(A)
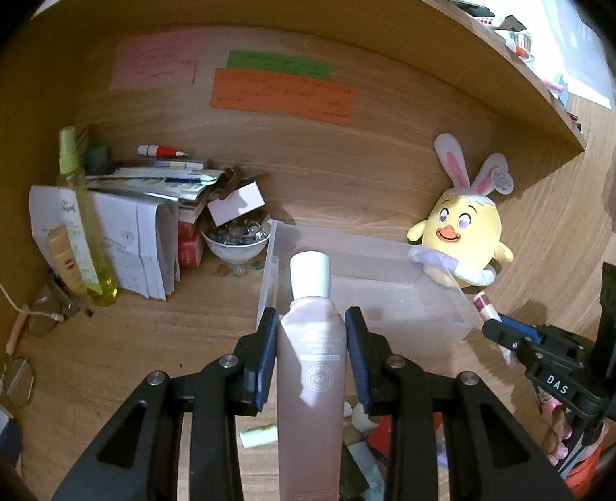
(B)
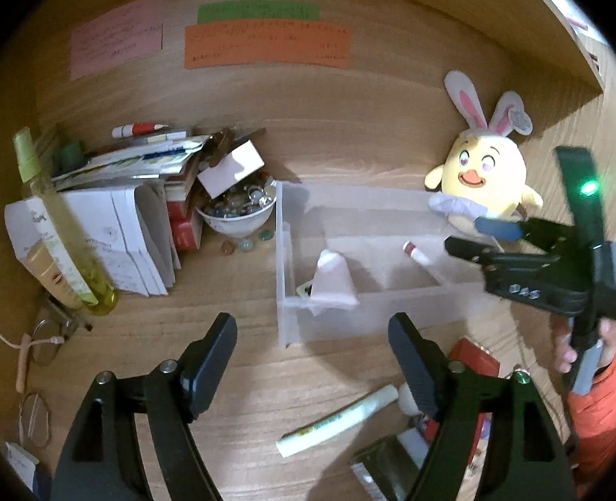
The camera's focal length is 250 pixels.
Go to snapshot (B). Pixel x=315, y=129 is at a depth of 0.320m.
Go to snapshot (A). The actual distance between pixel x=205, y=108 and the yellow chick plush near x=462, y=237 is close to 0.445m.
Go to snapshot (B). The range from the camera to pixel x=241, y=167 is 0.259m.
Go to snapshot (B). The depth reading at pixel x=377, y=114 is 0.319m.
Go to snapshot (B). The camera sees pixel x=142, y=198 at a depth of 0.175m.
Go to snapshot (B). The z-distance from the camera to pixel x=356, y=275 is 0.285m.
